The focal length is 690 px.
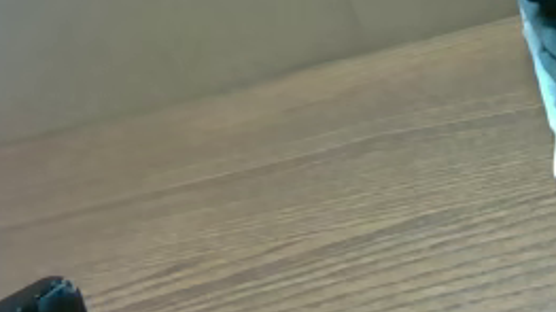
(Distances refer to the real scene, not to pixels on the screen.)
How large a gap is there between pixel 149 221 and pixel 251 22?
0.215m

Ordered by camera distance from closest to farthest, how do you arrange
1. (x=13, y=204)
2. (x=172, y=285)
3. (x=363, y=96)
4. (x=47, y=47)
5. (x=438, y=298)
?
(x=438, y=298) < (x=172, y=285) < (x=363, y=96) < (x=13, y=204) < (x=47, y=47)

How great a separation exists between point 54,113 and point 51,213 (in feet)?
0.569

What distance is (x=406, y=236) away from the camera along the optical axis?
40.4cm

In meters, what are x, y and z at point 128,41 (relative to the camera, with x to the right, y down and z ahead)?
(-0.138, -0.110, 0.681)

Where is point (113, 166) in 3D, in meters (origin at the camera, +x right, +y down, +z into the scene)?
(-0.137, 0.007, 0.635)

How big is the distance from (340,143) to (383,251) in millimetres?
138

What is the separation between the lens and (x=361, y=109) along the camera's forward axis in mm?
551

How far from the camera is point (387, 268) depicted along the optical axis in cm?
38.9

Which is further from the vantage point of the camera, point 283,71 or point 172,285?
point 283,71

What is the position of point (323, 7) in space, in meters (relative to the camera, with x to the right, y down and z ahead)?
(0.043, -0.136, 0.627)

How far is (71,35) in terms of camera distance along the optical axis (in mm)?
687

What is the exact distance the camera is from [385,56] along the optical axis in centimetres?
62.1

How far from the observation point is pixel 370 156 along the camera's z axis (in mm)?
492

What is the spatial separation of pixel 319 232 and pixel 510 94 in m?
0.174

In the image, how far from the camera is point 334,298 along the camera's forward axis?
0.387 meters

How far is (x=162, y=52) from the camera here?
68.1cm

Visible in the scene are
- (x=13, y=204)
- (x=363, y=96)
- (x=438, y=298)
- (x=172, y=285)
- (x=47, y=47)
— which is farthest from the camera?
(x=47, y=47)

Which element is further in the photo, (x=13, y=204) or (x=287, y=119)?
(x=13, y=204)

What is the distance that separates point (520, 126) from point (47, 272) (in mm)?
342

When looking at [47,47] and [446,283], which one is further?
[47,47]

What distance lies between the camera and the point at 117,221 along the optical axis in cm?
54.9

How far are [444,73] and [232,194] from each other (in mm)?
194
